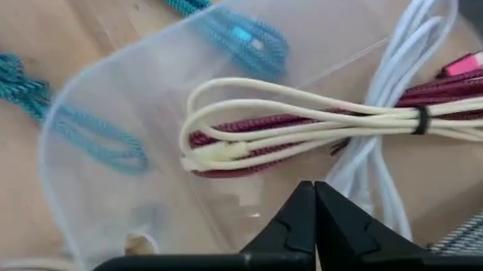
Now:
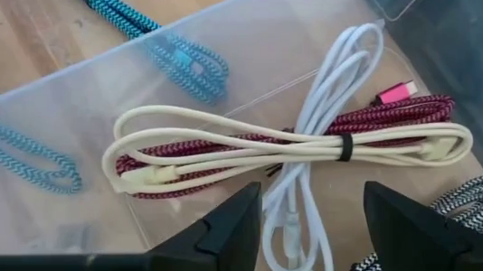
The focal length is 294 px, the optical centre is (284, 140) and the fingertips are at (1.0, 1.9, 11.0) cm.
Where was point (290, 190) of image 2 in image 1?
[363, 165]
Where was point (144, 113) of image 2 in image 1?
[217, 86]
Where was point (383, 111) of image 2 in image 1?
[457, 82]
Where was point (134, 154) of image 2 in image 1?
[206, 130]
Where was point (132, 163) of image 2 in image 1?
[203, 139]
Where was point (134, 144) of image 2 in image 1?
[207, 118]
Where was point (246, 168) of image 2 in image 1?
[316, 143]
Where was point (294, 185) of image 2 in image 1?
[366, 160]
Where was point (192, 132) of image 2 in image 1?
[270, 103]
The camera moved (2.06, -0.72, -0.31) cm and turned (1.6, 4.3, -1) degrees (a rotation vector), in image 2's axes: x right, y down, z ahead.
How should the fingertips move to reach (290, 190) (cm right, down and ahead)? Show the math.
Same point in image 1: (363, 165)
Lens distortion: small
Without the rotation = (363, 165) rotated by (-1.6, -4.3, 1) degrees = (339, 174)
Parallax in x = 339 - 290 = 49 px
Pixels from centre = 339 - 284 = 55 px
Depth = (focal length × move right - pixels from centre × move ahead) / parallax = (294 × 2.06 - 55 × (-0.31)) / 49 = (605.64 - (-17.05)) / 49 = 622.69 / 49 = 12.7 cm
Right of the camera = (x - centre x) × depth / focal length = (290 - 284) × 12.7 / 294 = 0.3 cm
Down from the camera = (y - centre y) × depth / focal length = (190 - 140) × 12.7 / 294 = 2.2 cm
From the fingertips = (right, down, depth) - fingertips = (0.3, 2.2, 12.7) - (1.0, 1.9, 11.0) = (-0.7, 0.3, 1.7) cm
Between the fingers? no
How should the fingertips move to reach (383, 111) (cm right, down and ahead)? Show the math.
Same point in image 1: (457, 82)
Lens distortion: small
Without the rotation = (457, 82) rotated by (-1.6, -4.3, 1) degrees = (429, 95)
Parallax in x = 429 - 383 = 46 px
Pixels from centre = 429 - 284 = 145 px
Depth = (focal length × move right - pixels from centre × move ahead) / parallax = (294 × 2.06 - 145 × (-0.31)) / 46 = (605.64 - (-44.95)) / 46 = 650.59 / 46 = 14.1 cm
Right of the camera = (x - centre x) × depth / focal length = (383 - 284) × 14.1 / 294 = 4.7 cm
Down from the camera = (y - centre y) × depth / focal length = (111 - 140) × 14.1 / 294 = -1.4 cm
From the fingertips = (right, down, depth) - fingertips = (4.7, -1.4, 14.1) - (1.0, 1.9, 11.0) = (3.7, -3.3, 3.1) cm
Between the fingers? no
